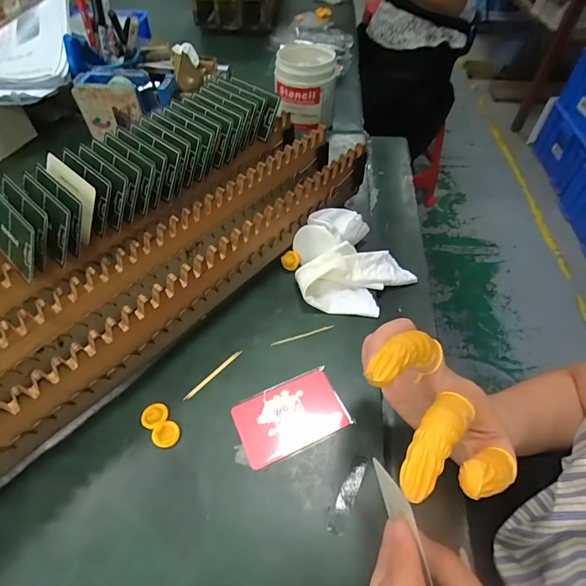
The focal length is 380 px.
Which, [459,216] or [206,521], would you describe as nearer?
[206,521]

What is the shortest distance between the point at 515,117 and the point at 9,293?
2.28 m

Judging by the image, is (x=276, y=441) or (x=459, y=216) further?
(x=459, y=216)

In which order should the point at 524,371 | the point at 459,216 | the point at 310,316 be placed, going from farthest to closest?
the point at 459,216
the point at 524,371
the point at 310,316

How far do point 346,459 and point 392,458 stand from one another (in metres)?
0.04

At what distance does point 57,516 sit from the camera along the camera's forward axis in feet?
0.89

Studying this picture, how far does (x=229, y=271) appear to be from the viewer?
1.138 feet

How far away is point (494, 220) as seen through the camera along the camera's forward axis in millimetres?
1549

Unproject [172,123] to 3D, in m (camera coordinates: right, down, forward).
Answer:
(-0.123, -0.173, 0.384)

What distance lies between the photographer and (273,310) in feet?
1.24

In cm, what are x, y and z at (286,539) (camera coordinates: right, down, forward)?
(-0.5, 17.0, 26.0)

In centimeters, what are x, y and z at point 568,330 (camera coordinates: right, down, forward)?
(91.8, 12.5, 125.5)

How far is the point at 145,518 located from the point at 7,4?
0.87 m

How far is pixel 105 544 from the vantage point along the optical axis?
10.23 inches

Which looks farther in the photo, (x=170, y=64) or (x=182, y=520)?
(x=170, y=64)

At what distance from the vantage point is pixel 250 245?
355 mm

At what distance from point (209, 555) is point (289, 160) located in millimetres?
366

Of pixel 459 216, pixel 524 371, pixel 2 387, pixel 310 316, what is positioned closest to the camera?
pixel 2 387

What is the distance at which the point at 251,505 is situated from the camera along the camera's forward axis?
273 mm

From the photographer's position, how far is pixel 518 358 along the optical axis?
119.3cm

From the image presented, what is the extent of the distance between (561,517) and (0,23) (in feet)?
3.30

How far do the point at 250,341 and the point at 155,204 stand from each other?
163mm

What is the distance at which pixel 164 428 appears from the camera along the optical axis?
304 mm
